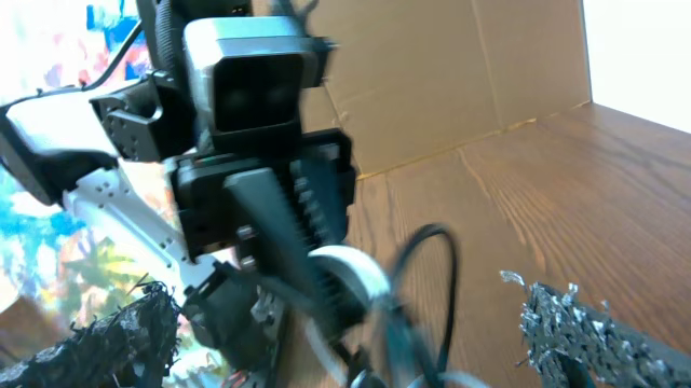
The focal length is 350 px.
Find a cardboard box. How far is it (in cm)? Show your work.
Pixel: (451, 69)
Opposite edges: (326, 87), (588, 87)
Apparent size = 588 - 326 = 262 px
Real size ≈ 64.3 cm
Distance from the camera = focal length * real size / apparent size = 350 * 64.3 / 262 = 85.9 cm
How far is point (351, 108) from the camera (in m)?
0.904
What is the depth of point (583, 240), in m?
0.484
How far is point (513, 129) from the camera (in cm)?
88.2
